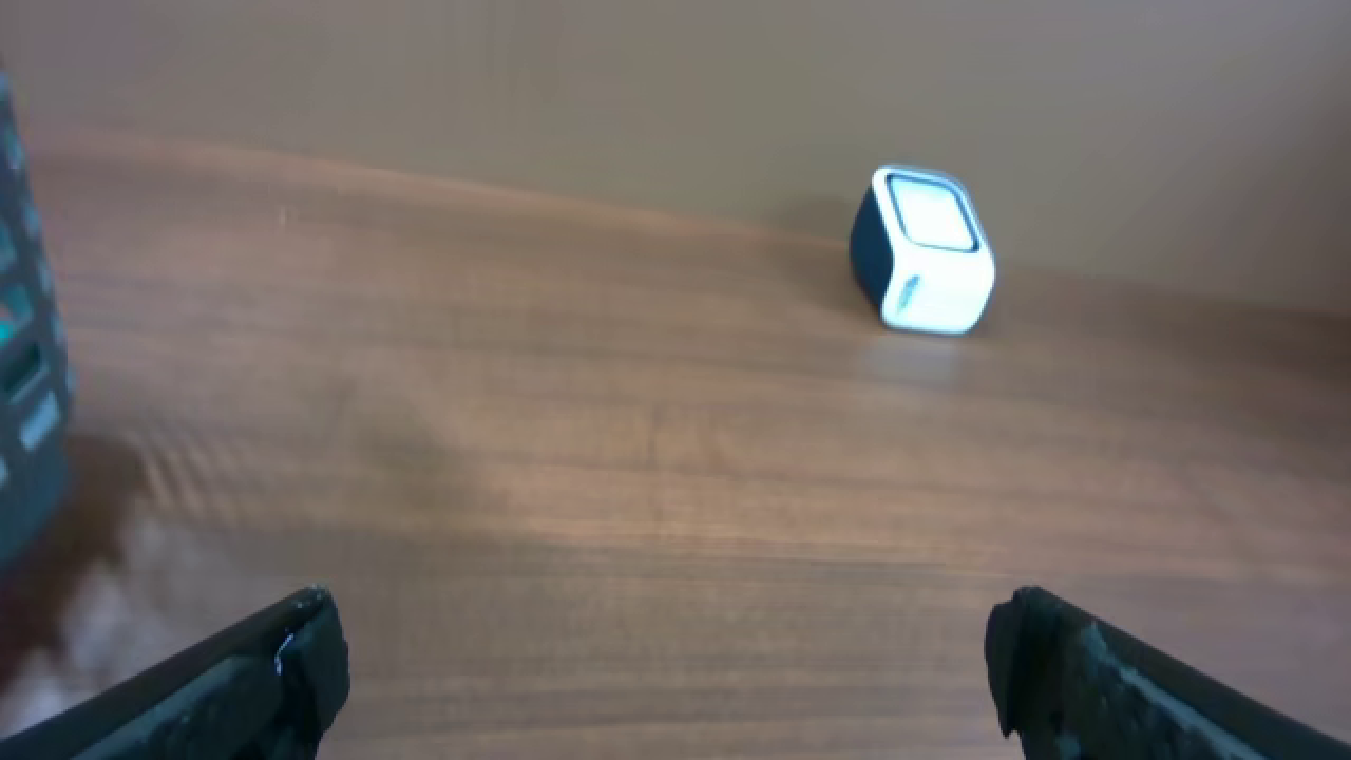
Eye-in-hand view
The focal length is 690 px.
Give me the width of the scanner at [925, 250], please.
Roughly 4.6 inches.

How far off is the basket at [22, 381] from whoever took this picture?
Estimated at 9.2 inches.

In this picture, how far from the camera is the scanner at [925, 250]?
I'd estimate 20.6 inches.

